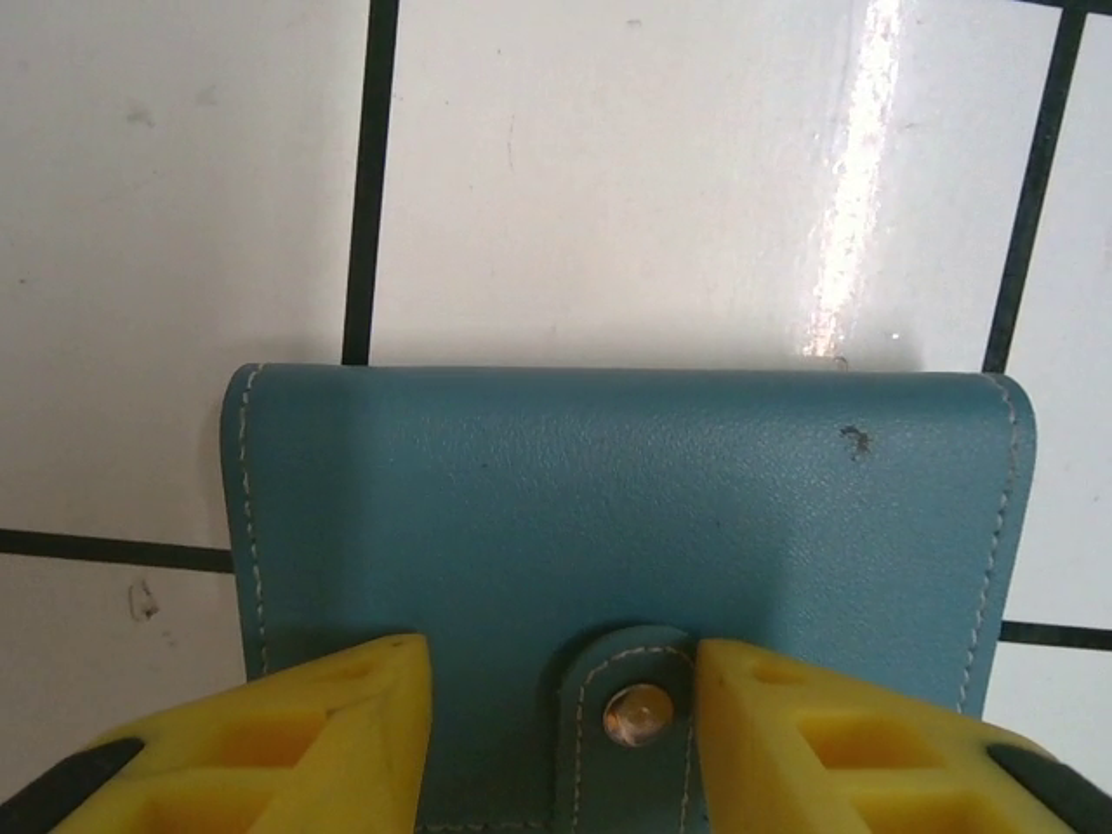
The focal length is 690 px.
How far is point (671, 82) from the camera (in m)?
0.100
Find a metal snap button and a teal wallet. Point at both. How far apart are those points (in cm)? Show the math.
Metal snap button: at (638, 713), depth ≈ 9.4 cm
Teal wallet: at (569, 525), depth ≈ 8.9 cm
Difference in the image plane ≈ 2.8 cm
Depth difference = 9.4 - 8.9 = 0.5 cm
Straight-line distance = sqrt(difference in the image plane^2 + depth difference^2) = sqrt(2.8^2 + 0.5^2) = 2.8 cm
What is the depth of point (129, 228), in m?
0.098
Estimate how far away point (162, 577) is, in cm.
10.7
